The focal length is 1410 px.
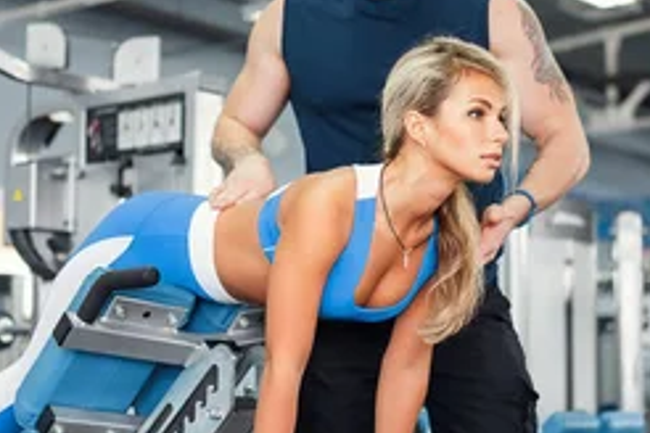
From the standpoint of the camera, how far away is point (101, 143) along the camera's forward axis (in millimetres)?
4339

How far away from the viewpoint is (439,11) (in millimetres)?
2403

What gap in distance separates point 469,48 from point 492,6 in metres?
0.33

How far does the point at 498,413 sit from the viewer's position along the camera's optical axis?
7.43 feet

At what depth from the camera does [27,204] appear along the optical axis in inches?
173

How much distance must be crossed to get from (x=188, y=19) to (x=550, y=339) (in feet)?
15.1

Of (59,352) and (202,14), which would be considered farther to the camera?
(202,14)

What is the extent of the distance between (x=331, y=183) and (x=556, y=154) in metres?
0.52

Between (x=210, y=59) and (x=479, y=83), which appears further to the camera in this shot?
(x=210, y=59)

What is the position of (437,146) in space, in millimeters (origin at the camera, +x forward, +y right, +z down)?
(2081, 166, -103)

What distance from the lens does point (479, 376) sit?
7.43 feet

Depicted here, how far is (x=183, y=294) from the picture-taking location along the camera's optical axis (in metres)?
2.36

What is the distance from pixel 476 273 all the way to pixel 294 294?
0.31m

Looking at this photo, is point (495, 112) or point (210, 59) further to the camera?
point (210, 59)

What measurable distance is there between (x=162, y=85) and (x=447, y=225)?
2.15 m

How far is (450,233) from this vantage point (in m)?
2.16

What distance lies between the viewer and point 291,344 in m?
2.01

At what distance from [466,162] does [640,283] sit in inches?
163

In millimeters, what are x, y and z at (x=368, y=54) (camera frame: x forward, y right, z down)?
(2386, 74, -274)

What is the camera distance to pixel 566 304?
21.4ft

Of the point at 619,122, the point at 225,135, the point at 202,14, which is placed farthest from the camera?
the point at 619,122

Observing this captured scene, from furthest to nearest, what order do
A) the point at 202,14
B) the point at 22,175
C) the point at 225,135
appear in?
the point at 202,14 > the point at 22,175 > the point at 225,135

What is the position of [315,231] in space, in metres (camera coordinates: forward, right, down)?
(2.03, -0.01, 0.02)
